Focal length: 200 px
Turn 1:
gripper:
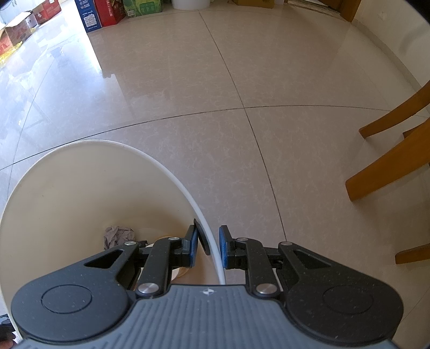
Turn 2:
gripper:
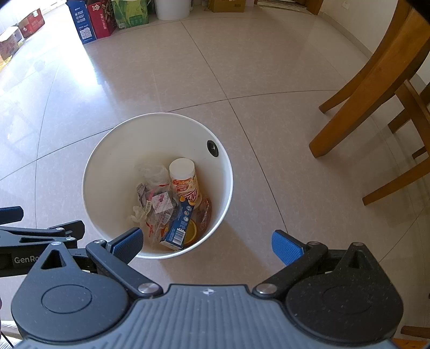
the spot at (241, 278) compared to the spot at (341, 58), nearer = the spot at (241, 278)
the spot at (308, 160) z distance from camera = 24.8 inches
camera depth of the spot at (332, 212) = 22.7 inches
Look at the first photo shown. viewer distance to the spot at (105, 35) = 26.7 inches
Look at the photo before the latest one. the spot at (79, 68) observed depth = 23.2 inches
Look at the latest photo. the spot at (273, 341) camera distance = 1.5 inches
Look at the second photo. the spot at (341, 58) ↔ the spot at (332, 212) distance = 43.4 inches
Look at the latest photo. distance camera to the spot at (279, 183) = 23.5 inches
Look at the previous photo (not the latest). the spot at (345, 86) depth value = 22.1 inches
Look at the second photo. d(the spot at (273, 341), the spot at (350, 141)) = 36.4 inches
